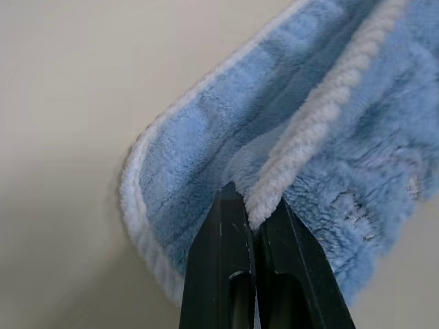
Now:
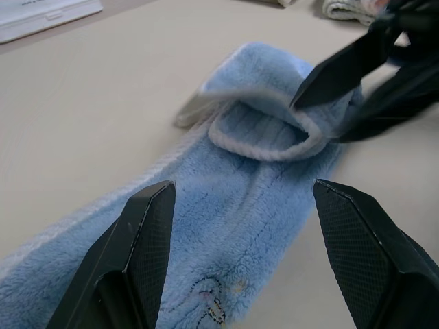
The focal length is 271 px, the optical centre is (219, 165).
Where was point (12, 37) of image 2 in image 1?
out of view
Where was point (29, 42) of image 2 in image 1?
out of view
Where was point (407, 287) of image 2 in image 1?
on the gripper
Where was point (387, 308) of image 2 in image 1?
on the gripper
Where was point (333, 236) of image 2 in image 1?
on the gripper
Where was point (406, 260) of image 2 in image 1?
on the gripper
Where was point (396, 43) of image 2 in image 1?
out of view
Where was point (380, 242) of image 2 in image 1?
on the gripper
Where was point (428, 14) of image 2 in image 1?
out of view
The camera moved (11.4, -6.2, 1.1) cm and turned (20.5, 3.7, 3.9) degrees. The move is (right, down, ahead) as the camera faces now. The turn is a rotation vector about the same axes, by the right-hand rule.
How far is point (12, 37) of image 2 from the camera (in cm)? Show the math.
In image 1: out of view, so can't triangulate
Depth: about 38.5 cm
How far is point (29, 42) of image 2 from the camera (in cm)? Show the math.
In image 1: out of view, so can't triangulate
Depth: about 38.9 cm
